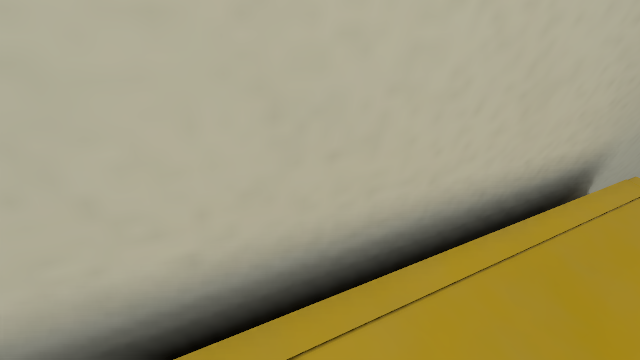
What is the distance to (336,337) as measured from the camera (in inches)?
6.48

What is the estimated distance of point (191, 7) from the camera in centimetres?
9.3

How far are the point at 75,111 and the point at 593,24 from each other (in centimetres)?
25.3

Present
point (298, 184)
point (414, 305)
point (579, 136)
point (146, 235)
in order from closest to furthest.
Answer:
point (146, 235) < point (298, 184) < point (414, 305) < point (579, 136)

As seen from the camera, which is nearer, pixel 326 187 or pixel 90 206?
pixel 90 206

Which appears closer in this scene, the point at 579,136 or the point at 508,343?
the point at 508,343

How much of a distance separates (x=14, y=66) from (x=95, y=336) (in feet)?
0.429

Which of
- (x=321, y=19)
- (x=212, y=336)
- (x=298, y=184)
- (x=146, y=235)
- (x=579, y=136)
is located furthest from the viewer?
(x=579, y=136)

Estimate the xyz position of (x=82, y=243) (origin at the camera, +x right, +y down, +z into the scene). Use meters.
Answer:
(-0.089, 0.024, 0.124)

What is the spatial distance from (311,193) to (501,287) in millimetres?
132

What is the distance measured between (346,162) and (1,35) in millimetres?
126

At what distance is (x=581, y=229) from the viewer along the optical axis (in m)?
0.252

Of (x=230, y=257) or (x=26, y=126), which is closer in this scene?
(x=26, y=126)

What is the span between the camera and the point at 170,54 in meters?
0.098

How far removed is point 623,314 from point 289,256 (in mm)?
200

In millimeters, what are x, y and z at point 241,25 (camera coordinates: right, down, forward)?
(-24, -48, 102)

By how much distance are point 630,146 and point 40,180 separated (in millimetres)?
499

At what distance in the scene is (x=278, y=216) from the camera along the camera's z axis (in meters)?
0.166

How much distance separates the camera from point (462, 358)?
163 millimetres

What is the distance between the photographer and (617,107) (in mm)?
279

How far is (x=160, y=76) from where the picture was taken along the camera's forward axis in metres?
0.101

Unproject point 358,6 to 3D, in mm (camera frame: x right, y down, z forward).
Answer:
(13, -61, 116)

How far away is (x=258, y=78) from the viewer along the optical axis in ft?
0.380
